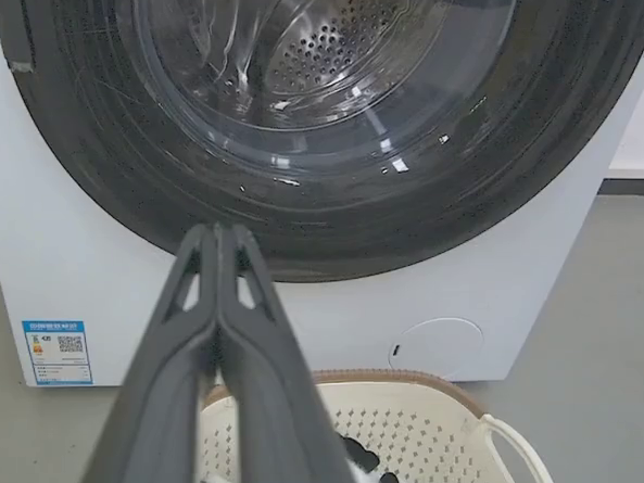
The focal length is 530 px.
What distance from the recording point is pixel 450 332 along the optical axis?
2.254ft

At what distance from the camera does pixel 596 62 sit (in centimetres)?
45.9

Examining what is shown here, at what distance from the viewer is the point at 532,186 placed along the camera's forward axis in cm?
52.6

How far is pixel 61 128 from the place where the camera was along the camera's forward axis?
411 mm

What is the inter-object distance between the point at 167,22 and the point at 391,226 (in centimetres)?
28.0

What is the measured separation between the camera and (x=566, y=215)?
1.988 feet

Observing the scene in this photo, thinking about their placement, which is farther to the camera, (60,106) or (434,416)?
(434,416)

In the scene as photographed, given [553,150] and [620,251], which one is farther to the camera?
[620,251]

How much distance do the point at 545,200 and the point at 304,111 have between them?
10.46 inches

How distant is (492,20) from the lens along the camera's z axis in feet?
1.575

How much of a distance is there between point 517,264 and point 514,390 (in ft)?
0.789

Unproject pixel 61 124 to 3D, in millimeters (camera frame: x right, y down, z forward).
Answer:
(-215, -96, 408)

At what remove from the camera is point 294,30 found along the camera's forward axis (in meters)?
0.487

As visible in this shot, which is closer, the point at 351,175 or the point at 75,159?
the point at 75,159

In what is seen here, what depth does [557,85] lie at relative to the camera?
0.472 m

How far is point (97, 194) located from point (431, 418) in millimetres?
405

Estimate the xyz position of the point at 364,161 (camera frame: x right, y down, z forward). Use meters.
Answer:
(0.040, -0.079, 0.533)
